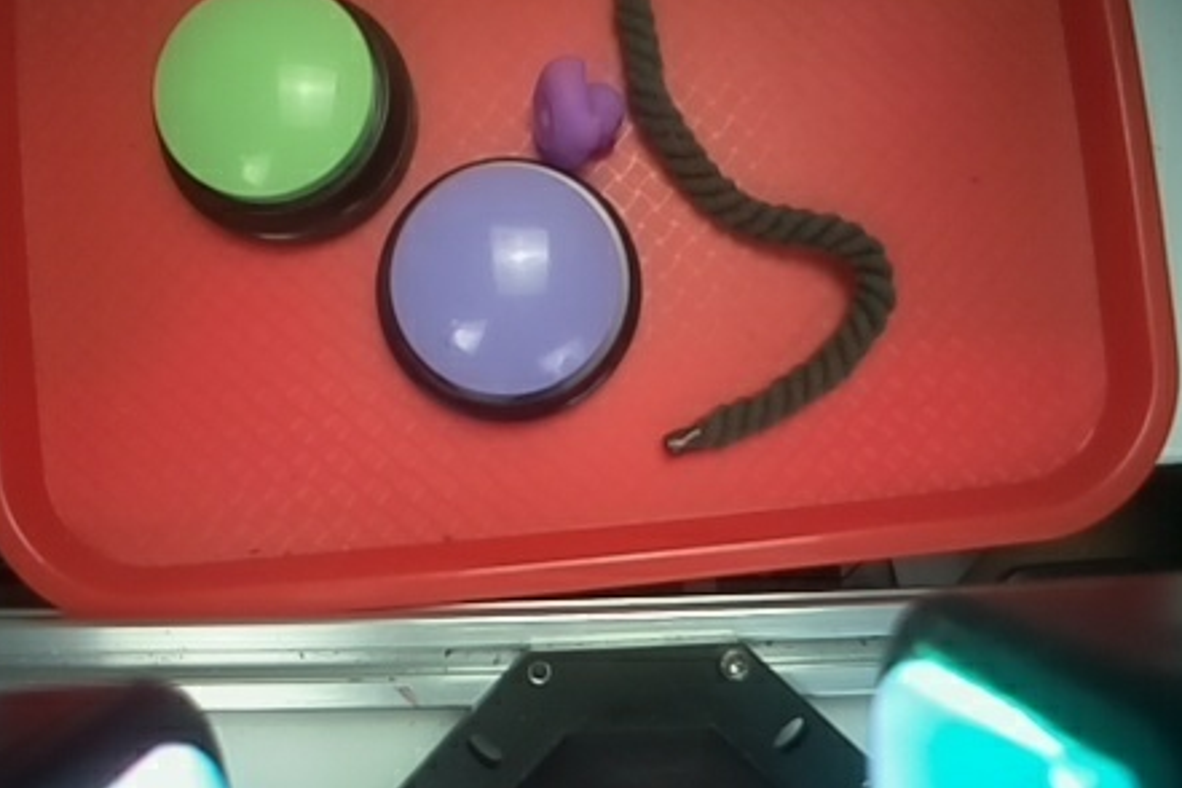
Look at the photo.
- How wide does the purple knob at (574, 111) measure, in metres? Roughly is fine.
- Approximately 0.03 m.
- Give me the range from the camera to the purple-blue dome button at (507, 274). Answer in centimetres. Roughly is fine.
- The purple-blue dome button at (507, 274) sits about 27 cm away.
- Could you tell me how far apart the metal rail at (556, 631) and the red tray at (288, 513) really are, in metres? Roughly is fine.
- My estimate is 0.10 m.
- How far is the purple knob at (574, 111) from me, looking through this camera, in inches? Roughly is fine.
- I'd say 11 in.
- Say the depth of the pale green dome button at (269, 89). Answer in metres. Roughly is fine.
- I'd estimate 0.27 m.
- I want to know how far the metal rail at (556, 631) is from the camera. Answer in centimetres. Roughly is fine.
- Looks like 28 cm.
